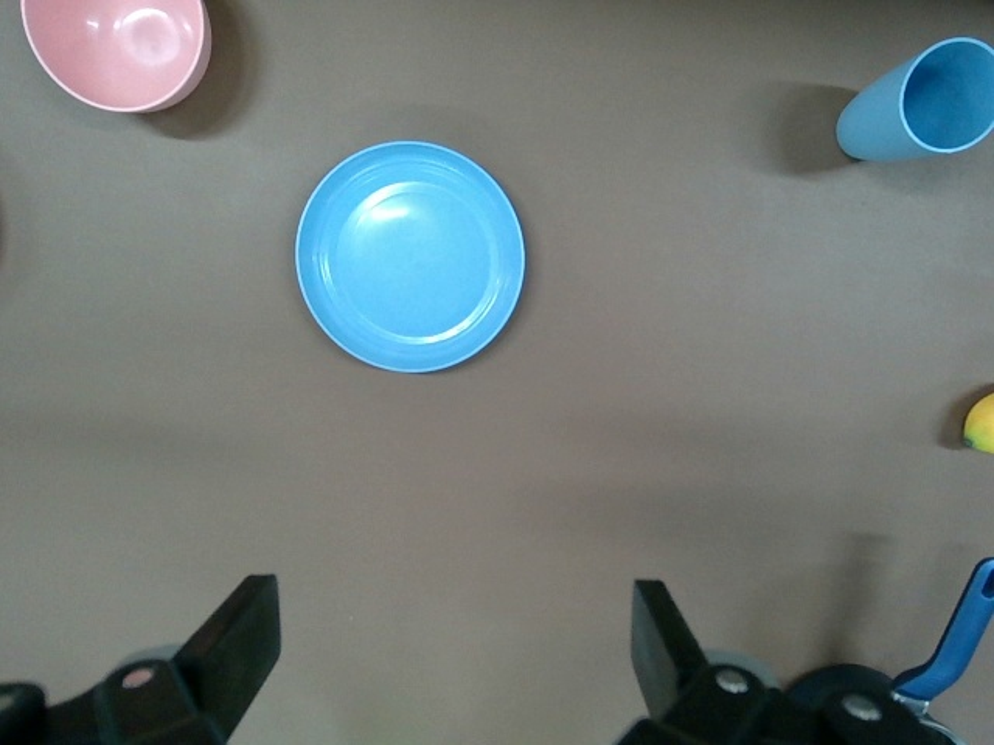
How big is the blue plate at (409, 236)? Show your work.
Real size ~ 20.0 cm
Edges: (410, 142), (410, 371)
Apparent size = 371 - 142 = 229 px
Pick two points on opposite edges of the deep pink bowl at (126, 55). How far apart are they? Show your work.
Real size ~ 12.7 cm
Edges: (38, 55), (208, 55)
Apparent size = 208 - 38 = 170 px
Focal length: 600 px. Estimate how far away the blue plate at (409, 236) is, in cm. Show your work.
Distance from the camera = focal length * real size / apparent size = 600 * 20.0 / 229 = 52.4 cm
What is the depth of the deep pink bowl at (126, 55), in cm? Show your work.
Distance from the camera = focal length * real size / apparent size = 600 * 12.7 / 170 = 44.8 cm
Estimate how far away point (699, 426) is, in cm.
58.0
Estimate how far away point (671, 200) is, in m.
0.541
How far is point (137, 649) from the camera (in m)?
0.614
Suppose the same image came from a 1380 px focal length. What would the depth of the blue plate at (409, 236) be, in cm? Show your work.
Distance from the camera = focal length * real size / apparent size = 1380 * 20.0 / 229 = 120.5 cm
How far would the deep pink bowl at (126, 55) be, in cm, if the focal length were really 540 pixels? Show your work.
Distance from the camera = focal length * real size / apparent size = 540 * 12.7 / 170 = 40.3 cm
